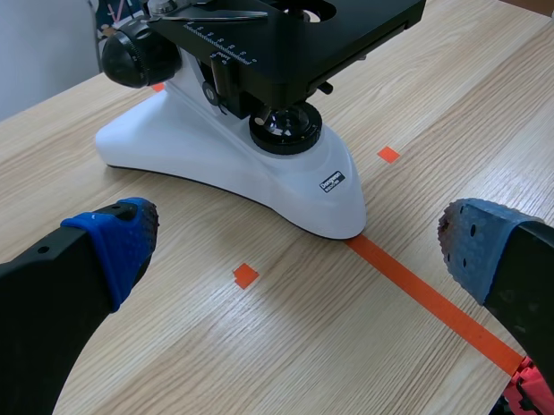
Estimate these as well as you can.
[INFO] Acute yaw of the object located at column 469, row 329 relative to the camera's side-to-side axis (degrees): 46 deg
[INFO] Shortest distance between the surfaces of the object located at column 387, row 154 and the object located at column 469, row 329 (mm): 107 mm
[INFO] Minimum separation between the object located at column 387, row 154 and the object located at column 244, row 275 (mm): 195 mm
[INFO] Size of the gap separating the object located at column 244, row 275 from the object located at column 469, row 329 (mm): 89 mm
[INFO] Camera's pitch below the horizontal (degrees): 54 deg
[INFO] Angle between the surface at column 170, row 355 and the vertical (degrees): 90 deg
